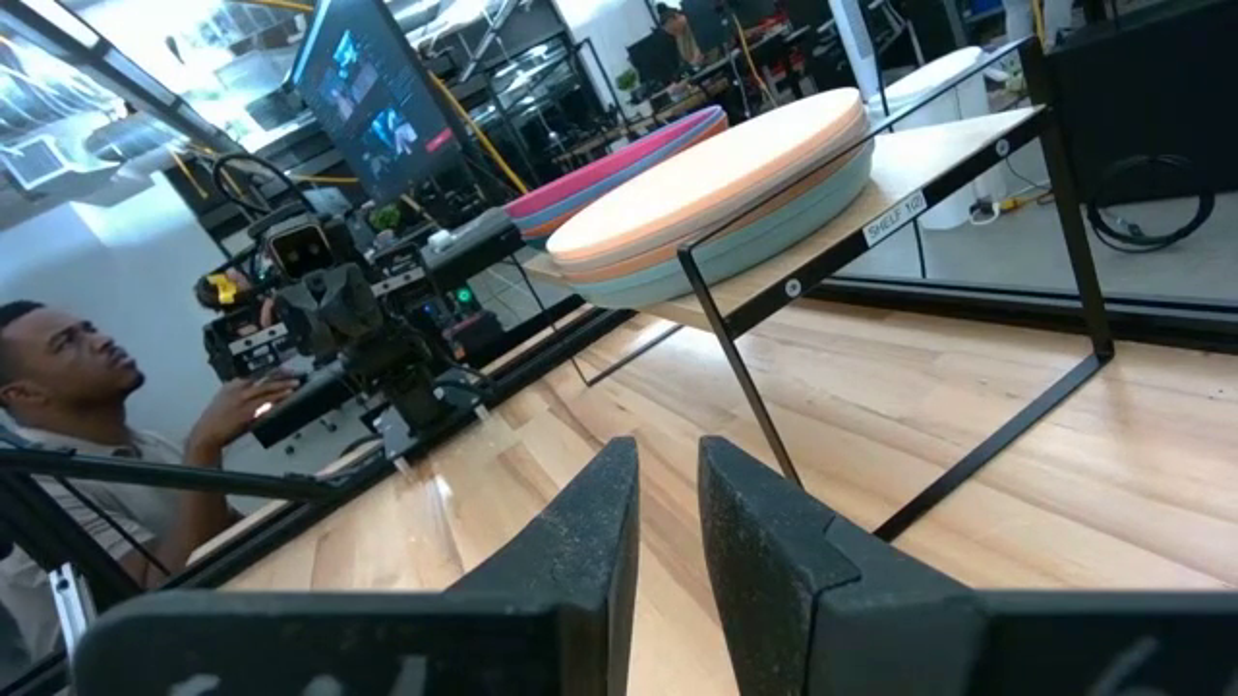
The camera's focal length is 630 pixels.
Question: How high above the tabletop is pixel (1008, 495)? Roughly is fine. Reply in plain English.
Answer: Its height is 0cm.

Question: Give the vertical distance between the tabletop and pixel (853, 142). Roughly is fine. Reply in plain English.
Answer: Its height is 17cm.

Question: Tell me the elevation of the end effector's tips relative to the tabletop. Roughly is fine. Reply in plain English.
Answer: The drop is 18cm.

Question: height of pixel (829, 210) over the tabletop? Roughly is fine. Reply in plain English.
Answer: It's 15cm up.

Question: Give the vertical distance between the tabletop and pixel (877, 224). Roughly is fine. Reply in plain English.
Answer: Its height is 14cm.

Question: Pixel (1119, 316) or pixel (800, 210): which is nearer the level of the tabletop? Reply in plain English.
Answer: Pixel (1119, 316) is lower.

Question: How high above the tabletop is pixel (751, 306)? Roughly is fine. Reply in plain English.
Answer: Its height is 14cm.

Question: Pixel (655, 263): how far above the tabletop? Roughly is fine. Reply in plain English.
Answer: Its height is 17cm.

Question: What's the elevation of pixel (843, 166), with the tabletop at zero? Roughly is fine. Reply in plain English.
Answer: It's 17cm up.

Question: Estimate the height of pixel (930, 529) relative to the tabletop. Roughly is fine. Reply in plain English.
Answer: Its height is 0cm.

